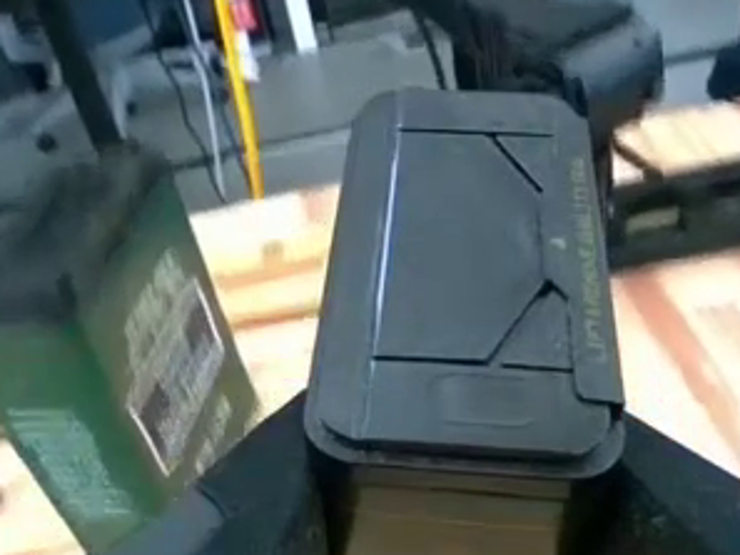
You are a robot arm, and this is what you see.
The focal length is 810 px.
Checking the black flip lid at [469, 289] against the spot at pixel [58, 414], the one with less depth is the black flip lid at [469, 289].
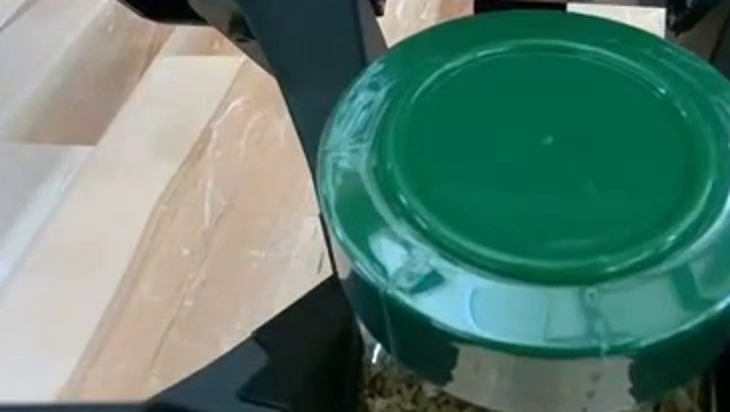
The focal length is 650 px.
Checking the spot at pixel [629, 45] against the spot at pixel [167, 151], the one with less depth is the spot at pixel [629, 45].
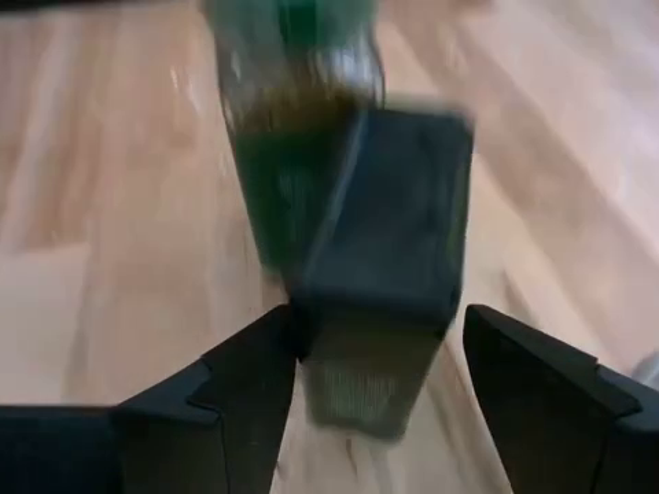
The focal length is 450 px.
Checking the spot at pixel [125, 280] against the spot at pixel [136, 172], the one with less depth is the spot at pixel [125, 280].
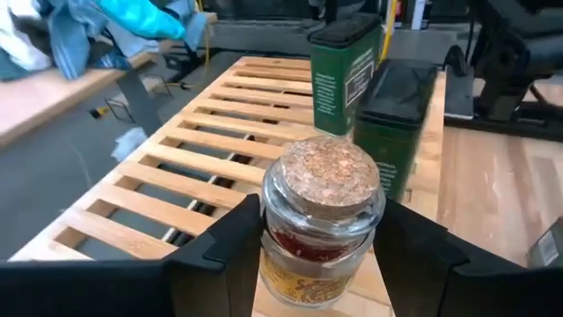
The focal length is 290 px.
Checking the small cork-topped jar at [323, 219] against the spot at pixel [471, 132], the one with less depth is the small cork-topped jar at [323, 219].
